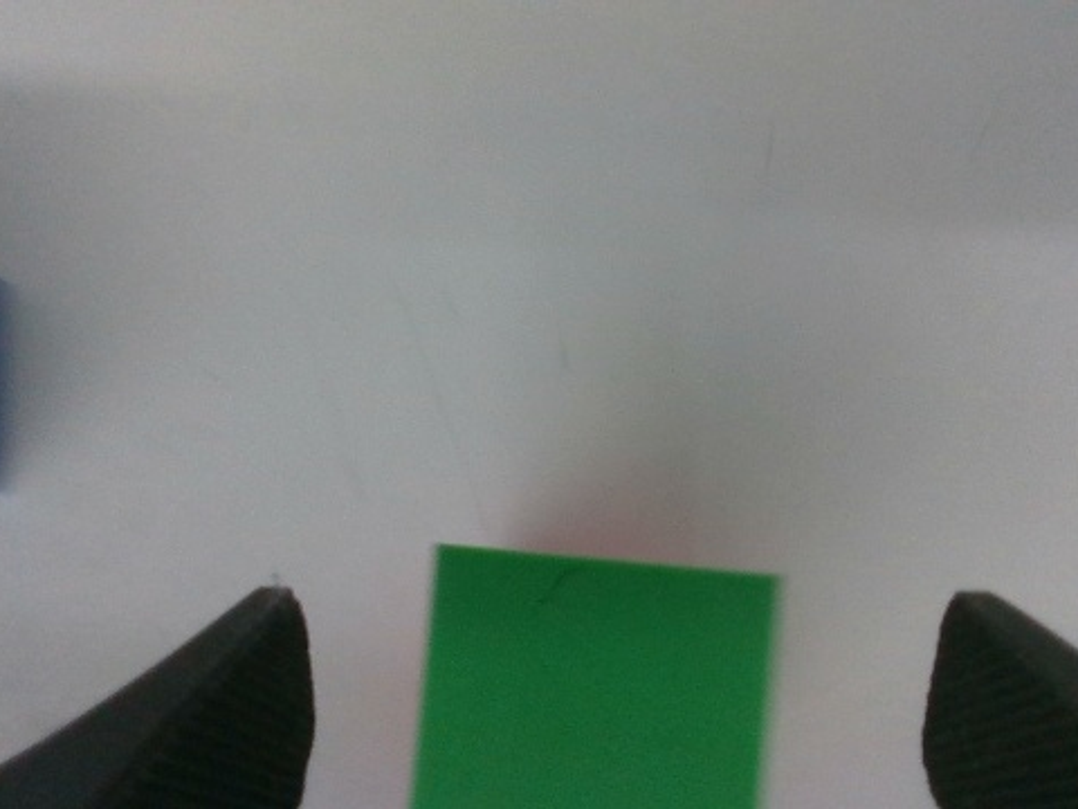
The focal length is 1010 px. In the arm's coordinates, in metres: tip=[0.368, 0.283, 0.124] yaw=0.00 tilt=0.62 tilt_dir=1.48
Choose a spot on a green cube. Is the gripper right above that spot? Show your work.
Green cube: pixel (596, 677)
Going straight down, the gripper lands at: (598, 684)
Gap right in the image ≈ 0.000 m
Gap up in the image ≈ 0.000 m
Image right, in the arm's axes = (cos(yaw), sin(yaw)) = (cos(0.00), sin(0.00)) = (1.000, 0.000)
Image up, in the arm's axes = (-sin(yaw), cos(yaw)) = (0.000, 1.000)
Move = gap right × image right + gap up × image up = 0.000 × (1.000, 0.000) + 0.000 × (0.000, 1.000) = (0.000, 0.000) m
Target = tip + move = (0.368, 0.283) + (0.000, 0.000) = (0.368, 0.283) m
Distance to move = √(0.000² + 0.000²) = 0.000 m
Lined up (within 0.02 m)? 0.000 < 0.02, so yes
